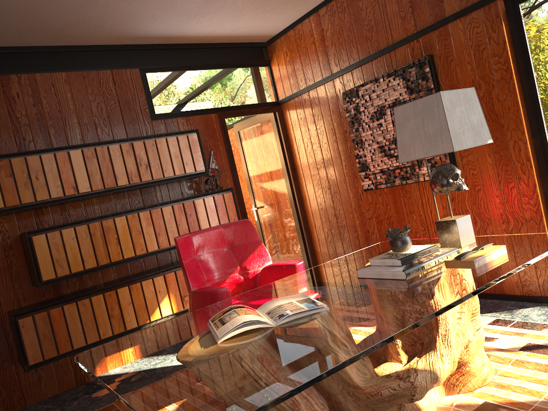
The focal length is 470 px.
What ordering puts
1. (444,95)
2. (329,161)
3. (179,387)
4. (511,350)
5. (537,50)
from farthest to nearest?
(329,161)
(537,50)
(511,350)
(444,95)
(179,387)

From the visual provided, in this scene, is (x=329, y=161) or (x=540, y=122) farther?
(x=329, y=161)

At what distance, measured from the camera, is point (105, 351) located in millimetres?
1875

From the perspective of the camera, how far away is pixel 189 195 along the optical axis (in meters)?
4.22

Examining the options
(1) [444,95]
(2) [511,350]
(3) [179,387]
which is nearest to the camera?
(3) [179,387]

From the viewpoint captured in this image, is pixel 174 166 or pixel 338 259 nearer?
pixel 338 259

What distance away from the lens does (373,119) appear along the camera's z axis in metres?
3.82

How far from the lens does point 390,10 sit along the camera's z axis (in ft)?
11.7

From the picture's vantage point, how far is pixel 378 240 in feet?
13.6

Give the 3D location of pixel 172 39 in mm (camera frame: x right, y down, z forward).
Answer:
(-891, -1448, 4149)

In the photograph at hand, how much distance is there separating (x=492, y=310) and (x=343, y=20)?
2523 mm

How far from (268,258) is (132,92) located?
1974mm

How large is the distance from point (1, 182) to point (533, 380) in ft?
10.8

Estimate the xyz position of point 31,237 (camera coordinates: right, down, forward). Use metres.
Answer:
(-1.65, 0.22, 3.23)

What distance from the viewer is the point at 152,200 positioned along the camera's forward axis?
159 inches

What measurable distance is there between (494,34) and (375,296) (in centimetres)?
210

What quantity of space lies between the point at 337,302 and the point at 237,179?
2815 mm

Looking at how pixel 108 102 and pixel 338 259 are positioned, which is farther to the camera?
pixel 108 102

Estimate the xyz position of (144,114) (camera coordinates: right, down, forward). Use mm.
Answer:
(-1106, -776, 4062)

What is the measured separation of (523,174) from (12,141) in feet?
11.6

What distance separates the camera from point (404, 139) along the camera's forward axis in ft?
7.52

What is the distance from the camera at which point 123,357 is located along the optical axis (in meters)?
1.74

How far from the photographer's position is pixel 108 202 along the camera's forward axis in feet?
12.6
